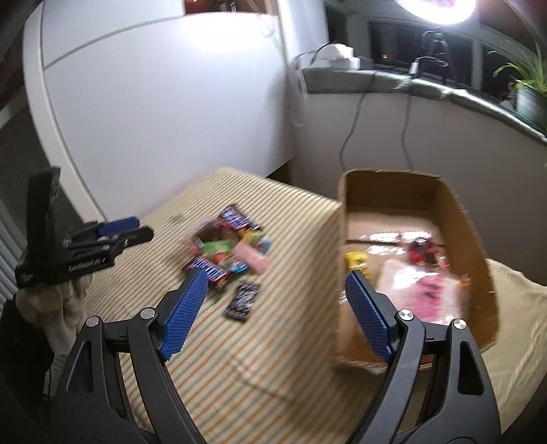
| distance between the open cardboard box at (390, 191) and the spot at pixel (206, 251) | 0.28 m |
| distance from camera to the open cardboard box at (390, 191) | 0.29 m |
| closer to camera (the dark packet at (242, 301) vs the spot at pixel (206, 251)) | the dark packet at (242, 301) |
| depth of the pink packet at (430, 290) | 0.15 m |
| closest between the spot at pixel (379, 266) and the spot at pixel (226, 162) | the spot at pixel (379, 266) |
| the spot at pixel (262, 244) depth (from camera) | 0.27 m |
